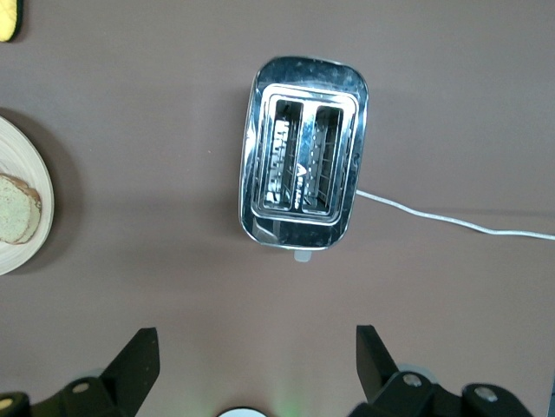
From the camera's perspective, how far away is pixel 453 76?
0.599 meters

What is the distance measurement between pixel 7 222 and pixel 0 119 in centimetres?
17.2

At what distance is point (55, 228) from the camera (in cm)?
61.5

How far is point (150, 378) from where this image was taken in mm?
140

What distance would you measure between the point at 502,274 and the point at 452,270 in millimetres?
107

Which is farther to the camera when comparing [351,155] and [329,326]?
[329,326]

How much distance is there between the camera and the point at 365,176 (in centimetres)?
62.3

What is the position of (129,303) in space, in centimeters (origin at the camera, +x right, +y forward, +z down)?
(-29.0, 64.6, 18.1)

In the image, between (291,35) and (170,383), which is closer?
(291,35)

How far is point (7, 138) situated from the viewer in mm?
551

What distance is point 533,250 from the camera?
664 millimetres

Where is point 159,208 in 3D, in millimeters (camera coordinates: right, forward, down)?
(-222, 617, -2)

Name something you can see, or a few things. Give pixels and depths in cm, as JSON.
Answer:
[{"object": "toaster", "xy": [303, 161], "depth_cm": 43.6}]

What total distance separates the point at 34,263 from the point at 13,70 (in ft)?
1.121

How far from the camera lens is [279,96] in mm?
417

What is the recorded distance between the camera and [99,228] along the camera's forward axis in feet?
2.029

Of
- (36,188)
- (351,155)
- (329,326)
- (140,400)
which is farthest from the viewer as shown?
(329,326)

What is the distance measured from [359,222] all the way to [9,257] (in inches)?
24.94
